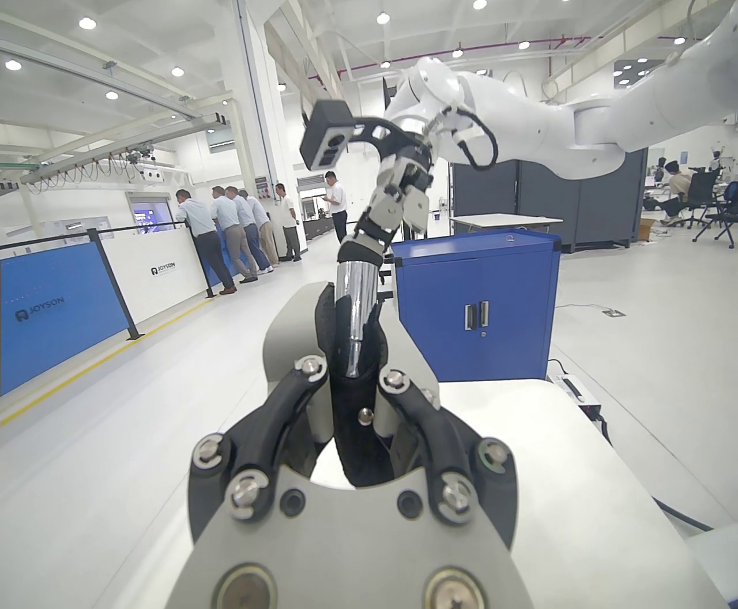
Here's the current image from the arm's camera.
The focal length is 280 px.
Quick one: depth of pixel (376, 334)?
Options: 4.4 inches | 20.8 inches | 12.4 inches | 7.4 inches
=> 4.4 inches
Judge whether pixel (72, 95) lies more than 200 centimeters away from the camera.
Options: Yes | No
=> Yes
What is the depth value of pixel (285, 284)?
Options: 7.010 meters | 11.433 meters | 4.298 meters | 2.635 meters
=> 4.298 meters
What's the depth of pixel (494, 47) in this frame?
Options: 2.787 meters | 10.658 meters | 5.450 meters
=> 5.450 meters
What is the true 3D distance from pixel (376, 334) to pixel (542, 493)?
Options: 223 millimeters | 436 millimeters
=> 436 millimeters
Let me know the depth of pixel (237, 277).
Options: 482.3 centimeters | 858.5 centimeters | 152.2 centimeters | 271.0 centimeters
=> 482.3 centimeters
